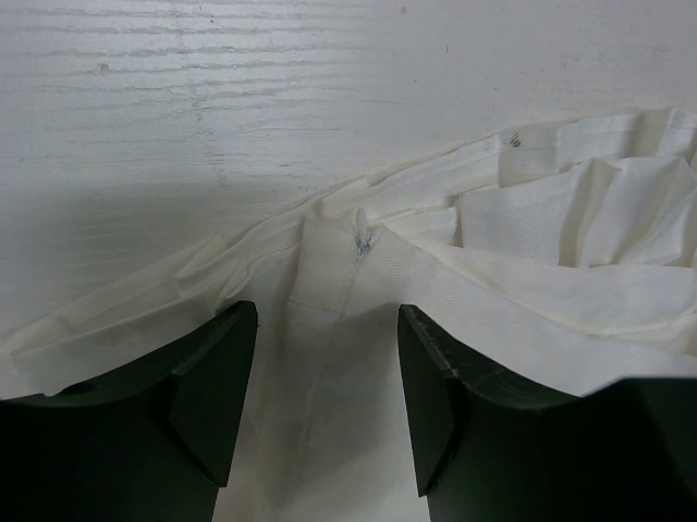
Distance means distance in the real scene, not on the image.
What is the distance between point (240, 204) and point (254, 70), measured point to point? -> 1.6 inches.
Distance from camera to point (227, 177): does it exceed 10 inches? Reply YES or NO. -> NO.
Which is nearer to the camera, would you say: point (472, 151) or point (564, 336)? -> Point (472, 151).
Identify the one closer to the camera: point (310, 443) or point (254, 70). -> Point (254, 70).
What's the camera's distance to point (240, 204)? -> 5.4 inches.
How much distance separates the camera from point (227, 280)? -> 5.5 inches.
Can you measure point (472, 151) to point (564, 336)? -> 4.1 inches.
